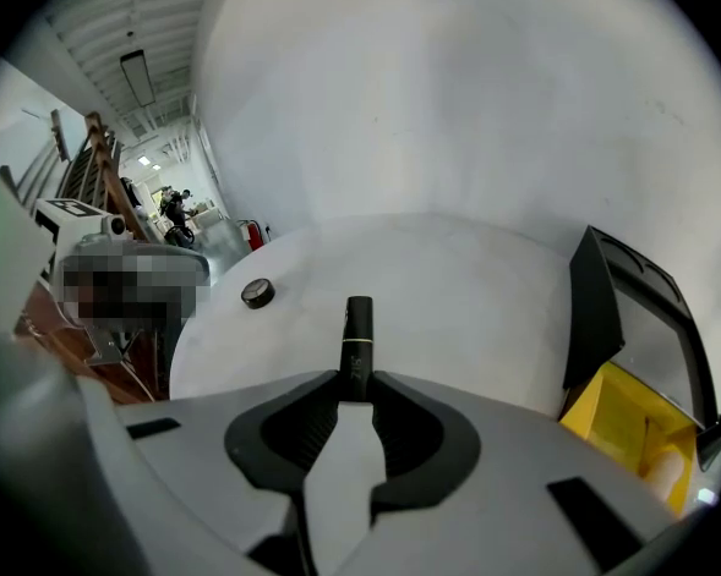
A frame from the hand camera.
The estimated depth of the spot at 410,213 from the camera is 46.4 centimetres.
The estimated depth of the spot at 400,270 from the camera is 26.9 centimetres.
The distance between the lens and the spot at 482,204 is 32.5 centimetres.
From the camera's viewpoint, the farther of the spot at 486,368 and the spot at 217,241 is the spot at 217,241.
